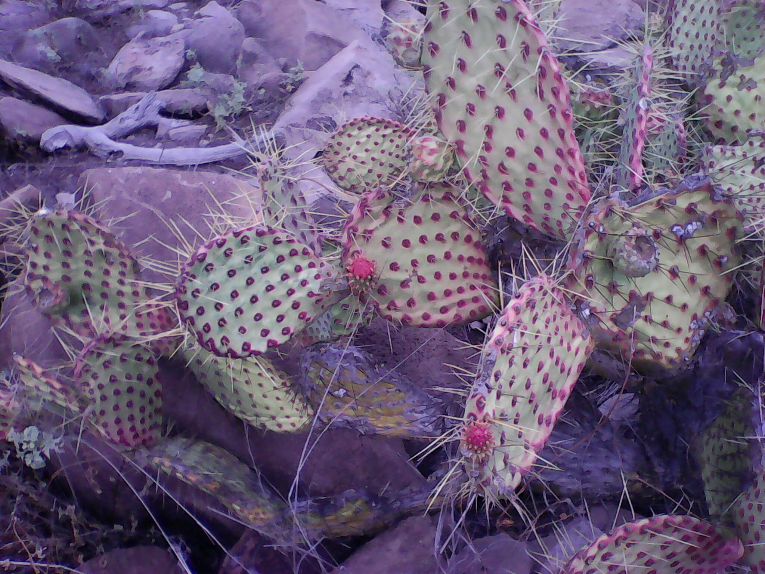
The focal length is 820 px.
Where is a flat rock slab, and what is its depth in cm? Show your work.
Position in the image: (148, 62)
Endpoints: (108, 76), (185, 50)
Apparent size = sqrt((185 - 108)**2 + (76 - 50)**2) = 81 px
Actual size ~ 11.0 cm
Depth = focal length * actual size / apparent size = 820 * 11.0 / 81 = 111.4 cm
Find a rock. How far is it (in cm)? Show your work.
Position in the image: (165, 205)
Endpoints: (78, 187), (259, 206)
Apparent size = sqrt((259 - 78)**2 + (206 - 187)**2) = 182 px
Actual size ~ 18.9 cm
Depth = focal length * actual size / apparent size = 820 * 18.9 / 182 = 85.2 cm
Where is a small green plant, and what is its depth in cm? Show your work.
Position in the image: (34, 445)
Endpoints: (8, 438), (59, 451)
Apparent size = sqrt((59 - 8)**2 + (451 - 438)**2) = 53 px
Actual size ~ 4.4 cm
Depth = focal length * actual size / apparent size = 820 * 4.4 / 53 = 68.1 cm
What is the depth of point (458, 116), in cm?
58.7
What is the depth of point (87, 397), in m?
0.64
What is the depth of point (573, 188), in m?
0.59
